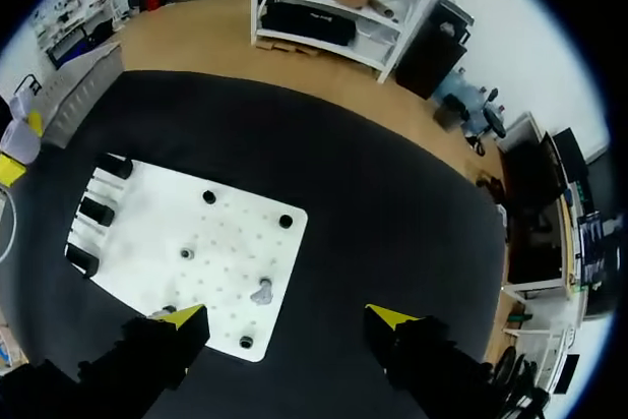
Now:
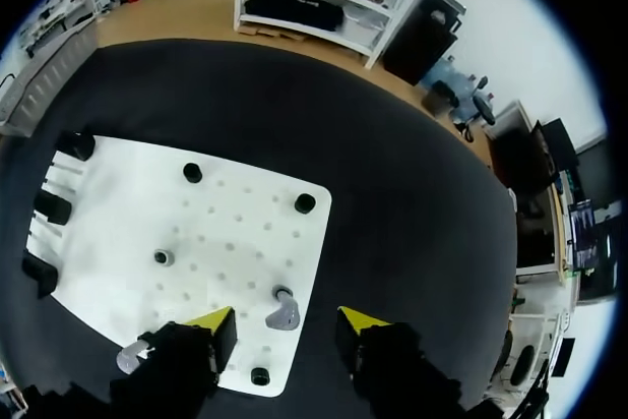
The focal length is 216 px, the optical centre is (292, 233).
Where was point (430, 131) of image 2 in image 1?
[408, 156]
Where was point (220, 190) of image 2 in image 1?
[227, 210]
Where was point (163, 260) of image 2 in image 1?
[186, 256]
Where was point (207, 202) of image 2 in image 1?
[218, 218]
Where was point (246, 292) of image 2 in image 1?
[241, 281]
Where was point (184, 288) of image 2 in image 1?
[200, 276]
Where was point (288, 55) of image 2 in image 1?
[285, 94]
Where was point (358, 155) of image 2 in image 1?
[334, 182]
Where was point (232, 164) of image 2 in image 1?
[236, 191]
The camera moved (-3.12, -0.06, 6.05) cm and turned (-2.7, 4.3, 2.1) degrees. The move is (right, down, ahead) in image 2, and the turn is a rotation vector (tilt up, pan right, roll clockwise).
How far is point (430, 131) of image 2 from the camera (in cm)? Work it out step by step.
Match in image 1: (408, 156)
Lens distortion: too large to triangulate
Depth by eye ≈ 20.8 cm
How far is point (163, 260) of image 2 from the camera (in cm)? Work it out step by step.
Match in image 1: (186, 256)
Lens distortion: too large to triangulate
Depth by eye ≈ 11.7 cm
